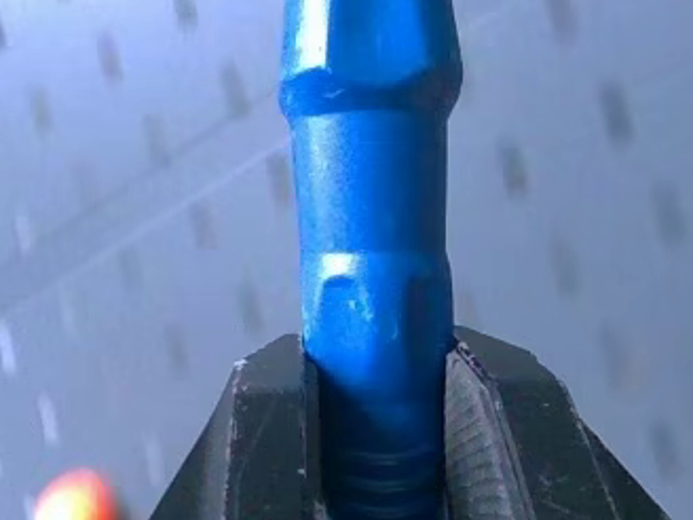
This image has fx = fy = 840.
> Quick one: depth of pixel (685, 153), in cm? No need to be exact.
19 cm
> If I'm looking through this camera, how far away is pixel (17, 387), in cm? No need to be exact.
25 cm
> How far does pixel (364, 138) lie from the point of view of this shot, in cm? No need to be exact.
9 cm
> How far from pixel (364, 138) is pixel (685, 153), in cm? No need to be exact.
13 cm
